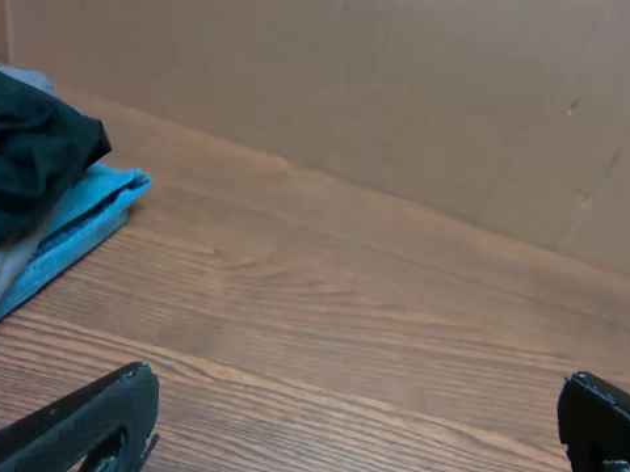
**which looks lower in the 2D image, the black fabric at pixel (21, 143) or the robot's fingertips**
The robot's fingertips.

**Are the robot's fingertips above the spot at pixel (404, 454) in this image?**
Yes.

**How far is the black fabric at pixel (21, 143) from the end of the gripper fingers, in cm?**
26.0 centimeters.

